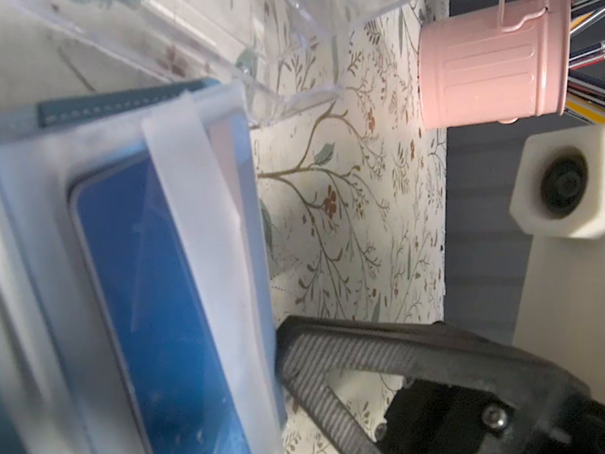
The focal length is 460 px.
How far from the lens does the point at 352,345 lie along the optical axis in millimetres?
129

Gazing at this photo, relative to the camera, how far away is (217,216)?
9.4cm

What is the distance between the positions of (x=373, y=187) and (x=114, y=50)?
22.1cm

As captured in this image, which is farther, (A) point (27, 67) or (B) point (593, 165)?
(B) point (593, 165)

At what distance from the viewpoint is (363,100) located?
29.4 cm

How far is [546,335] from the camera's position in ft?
0.559

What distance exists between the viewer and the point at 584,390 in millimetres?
137

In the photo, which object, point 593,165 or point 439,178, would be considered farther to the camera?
point 439,178

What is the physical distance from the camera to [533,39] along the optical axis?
41.2 centimetres

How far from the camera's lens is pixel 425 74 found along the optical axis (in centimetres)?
44.9

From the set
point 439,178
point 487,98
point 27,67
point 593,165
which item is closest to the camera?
point 27,67

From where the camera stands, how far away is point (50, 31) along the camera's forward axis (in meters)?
0.094

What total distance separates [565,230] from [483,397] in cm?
5.6

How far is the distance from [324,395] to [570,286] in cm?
9.5

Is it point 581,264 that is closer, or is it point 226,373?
point 226,373

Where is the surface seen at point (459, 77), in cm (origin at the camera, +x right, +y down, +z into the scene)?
(13.4, -11.7, 44.0)

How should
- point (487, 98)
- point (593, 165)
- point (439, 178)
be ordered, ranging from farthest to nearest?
1. point (439, 178)
2. point (487, 98)
3. point (593, 165)

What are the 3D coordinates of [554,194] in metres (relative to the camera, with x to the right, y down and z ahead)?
(0.082, -0.008, 0.163)

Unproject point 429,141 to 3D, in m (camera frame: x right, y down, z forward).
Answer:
(0.128, -0.078, 0.506)

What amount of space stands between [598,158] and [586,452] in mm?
80

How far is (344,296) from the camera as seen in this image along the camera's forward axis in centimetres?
25.8

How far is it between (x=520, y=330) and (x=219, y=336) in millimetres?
132
